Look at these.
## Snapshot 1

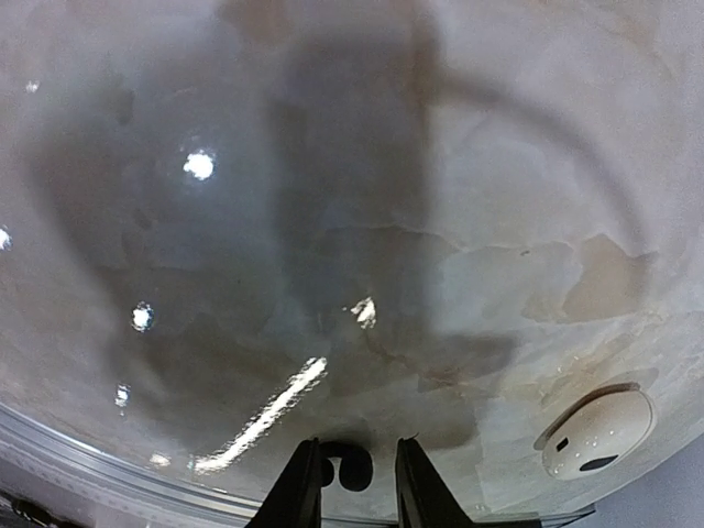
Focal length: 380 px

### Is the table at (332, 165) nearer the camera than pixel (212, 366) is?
yes

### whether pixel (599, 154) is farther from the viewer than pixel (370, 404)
no

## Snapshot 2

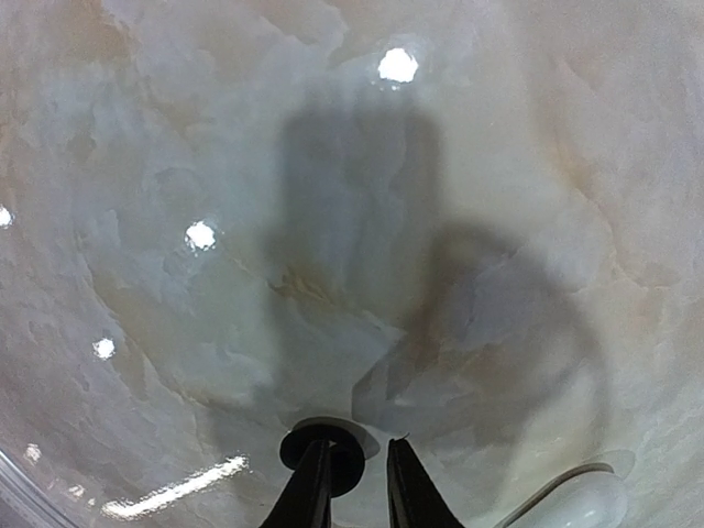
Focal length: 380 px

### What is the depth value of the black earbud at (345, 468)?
approximately 10.5 cm

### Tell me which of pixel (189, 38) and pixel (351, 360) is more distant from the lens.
pixel (351, 360)

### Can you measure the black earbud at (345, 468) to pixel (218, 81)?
approximately 11.4 cm

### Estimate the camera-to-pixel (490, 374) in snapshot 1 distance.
approximately 10.6 cm

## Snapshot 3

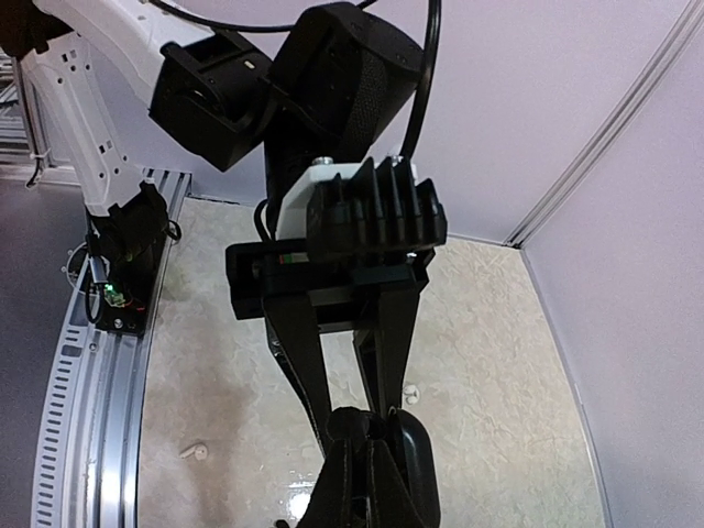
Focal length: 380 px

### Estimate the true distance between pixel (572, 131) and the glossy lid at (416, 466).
approximately 70.9 cm

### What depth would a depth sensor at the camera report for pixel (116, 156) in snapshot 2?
approximately 8.4 cm

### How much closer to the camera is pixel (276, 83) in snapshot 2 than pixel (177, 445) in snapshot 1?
5.3 cm

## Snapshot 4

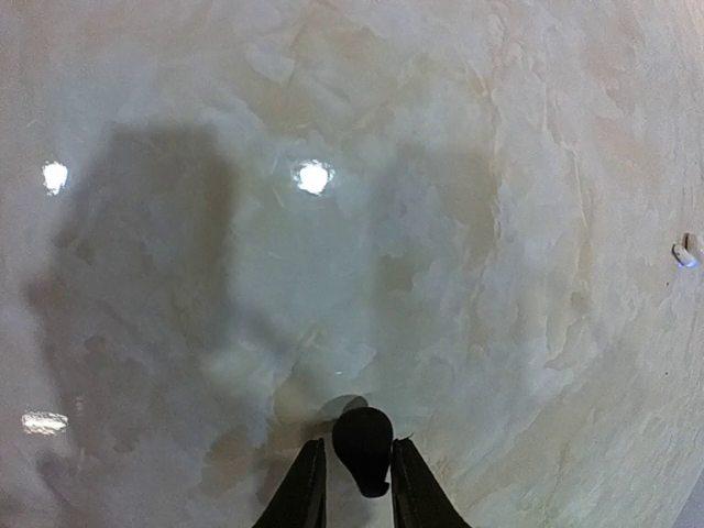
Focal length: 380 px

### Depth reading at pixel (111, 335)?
approximately 7.9 cm

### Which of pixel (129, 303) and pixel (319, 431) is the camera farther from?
pixel (319, 431)

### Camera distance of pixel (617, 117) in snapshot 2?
approximately 7.2 cm

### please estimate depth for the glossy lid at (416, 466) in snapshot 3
approximately 12.9 cm

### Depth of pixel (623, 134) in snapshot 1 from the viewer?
approximately 6.1 cm

